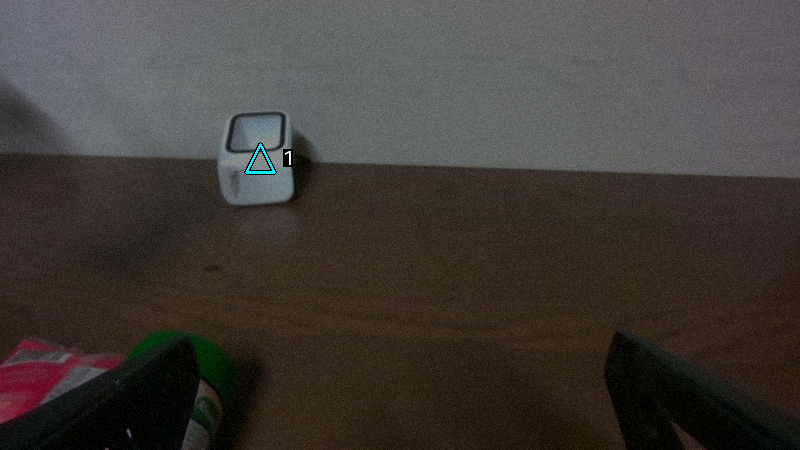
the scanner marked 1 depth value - 482 millimetres.
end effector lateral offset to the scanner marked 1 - 164 millimetres to the left.
